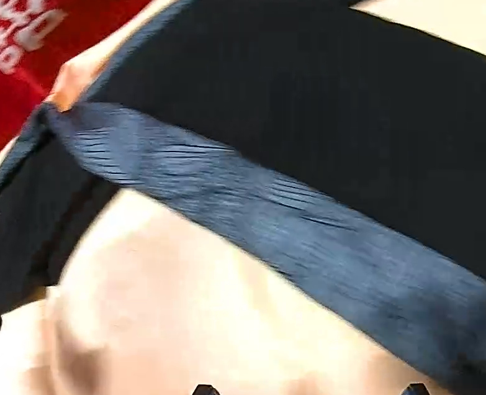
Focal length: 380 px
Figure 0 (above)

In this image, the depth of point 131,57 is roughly 13.2 inches.
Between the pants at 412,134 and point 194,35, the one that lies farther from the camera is point 194,35.
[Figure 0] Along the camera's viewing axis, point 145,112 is 11.2 inches out.
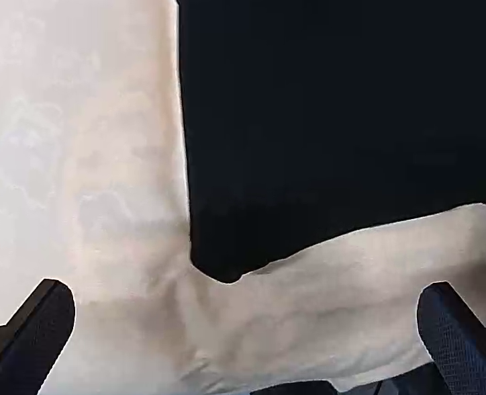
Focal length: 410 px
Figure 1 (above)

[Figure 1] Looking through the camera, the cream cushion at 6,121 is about 11.5 inches away.
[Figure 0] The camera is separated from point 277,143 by 8.1 inches.
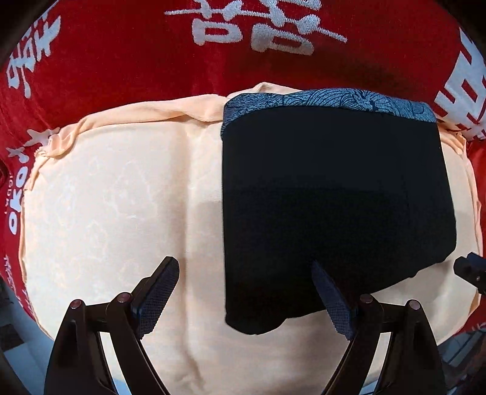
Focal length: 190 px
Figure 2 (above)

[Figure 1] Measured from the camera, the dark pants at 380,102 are 8.3 inches away.
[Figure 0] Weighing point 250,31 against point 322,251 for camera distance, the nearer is point 322,251.
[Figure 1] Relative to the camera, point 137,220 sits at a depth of 11.5 inches.
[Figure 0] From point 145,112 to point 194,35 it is 2.9 inches.
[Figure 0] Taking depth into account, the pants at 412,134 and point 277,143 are 2.8 inches apart.
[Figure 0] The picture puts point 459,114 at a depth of 6.3 inches.
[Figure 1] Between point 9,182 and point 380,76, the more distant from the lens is point 9,182.
